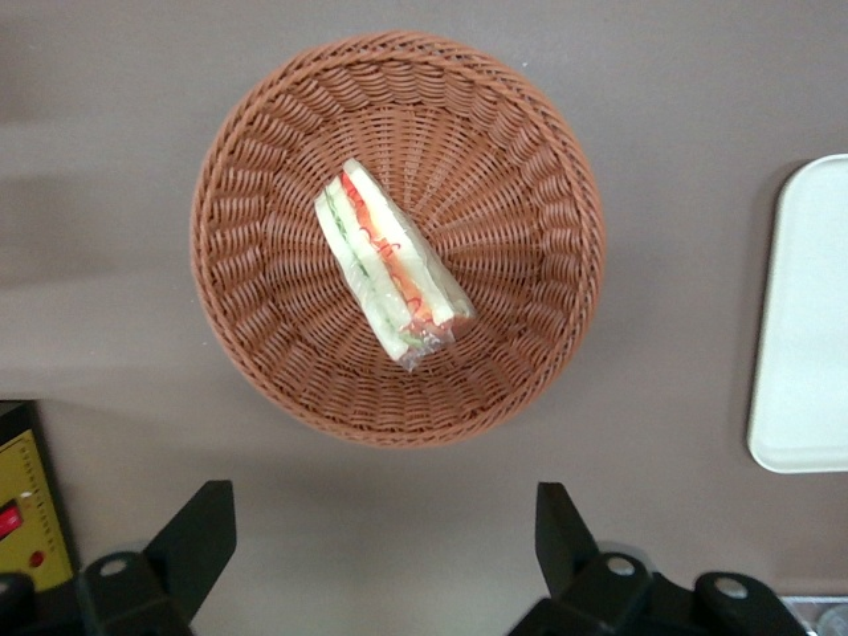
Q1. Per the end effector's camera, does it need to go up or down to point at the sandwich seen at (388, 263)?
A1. Up

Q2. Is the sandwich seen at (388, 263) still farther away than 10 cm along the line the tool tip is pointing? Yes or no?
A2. Yes

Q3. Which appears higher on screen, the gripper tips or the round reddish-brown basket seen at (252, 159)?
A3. The round reddish-brown basket seen at (252, 159)

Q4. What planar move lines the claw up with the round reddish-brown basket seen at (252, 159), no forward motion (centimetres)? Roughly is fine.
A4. Left: 11 cm and up: 13 cm

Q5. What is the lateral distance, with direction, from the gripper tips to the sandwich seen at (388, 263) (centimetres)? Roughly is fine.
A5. Left: 1 cm

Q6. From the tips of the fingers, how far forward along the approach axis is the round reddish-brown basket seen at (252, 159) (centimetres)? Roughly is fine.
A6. 23 cm

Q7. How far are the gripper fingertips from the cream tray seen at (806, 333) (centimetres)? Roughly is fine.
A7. 41 cm

